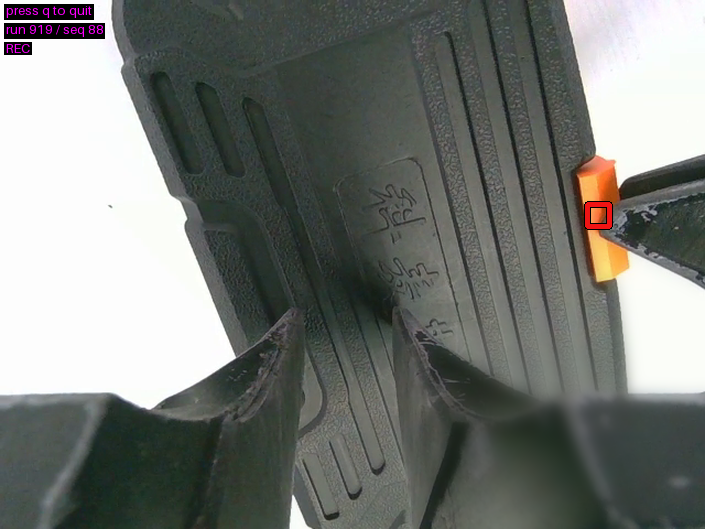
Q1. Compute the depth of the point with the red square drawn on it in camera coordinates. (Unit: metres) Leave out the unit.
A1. 0.139

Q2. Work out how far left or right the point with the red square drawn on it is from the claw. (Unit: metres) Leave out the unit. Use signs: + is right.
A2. 0.081

